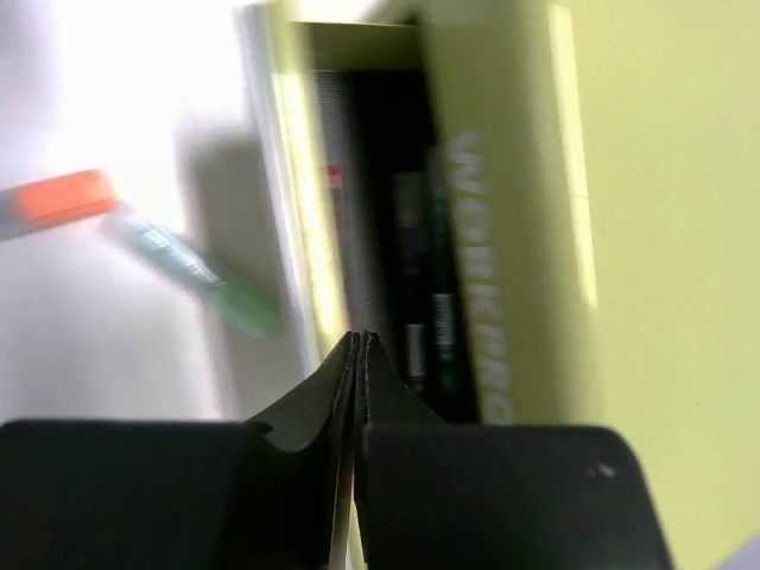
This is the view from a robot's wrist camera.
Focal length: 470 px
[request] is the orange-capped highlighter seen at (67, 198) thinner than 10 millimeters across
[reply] No
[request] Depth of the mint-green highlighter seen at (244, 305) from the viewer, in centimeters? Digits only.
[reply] 29.6
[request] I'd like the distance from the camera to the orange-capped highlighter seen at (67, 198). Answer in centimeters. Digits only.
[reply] 24.9
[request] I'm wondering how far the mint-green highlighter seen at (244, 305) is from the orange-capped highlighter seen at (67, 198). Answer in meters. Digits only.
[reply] 0.112
